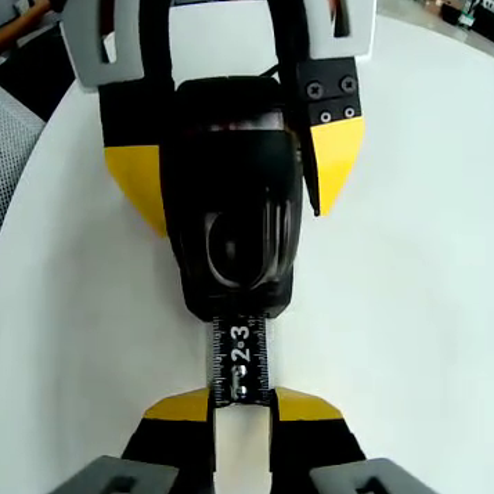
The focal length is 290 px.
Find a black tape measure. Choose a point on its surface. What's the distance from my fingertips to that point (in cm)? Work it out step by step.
Where the fingertips would meet: pixel (253, 387), depth ~ 12.5 cm
Black tape measure: pixel (238, 381), depth ~ 11.2 cm
Ahead = object depth - fingertip depth = 11.2 - 12.5 = -1.3 cm
Right of the fingertips ~ -0.7 cm
Down from the fingertips ~ -1.0 cm
Total distance = sqrt(ahead**2 + right**2 + down**2) = sqrt((-1.3)**2 + (-0.7)**2 + (-1.0)**2) = 1.8 cm
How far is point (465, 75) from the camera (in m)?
0.259
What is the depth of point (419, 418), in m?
0.116
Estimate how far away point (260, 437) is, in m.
0.117
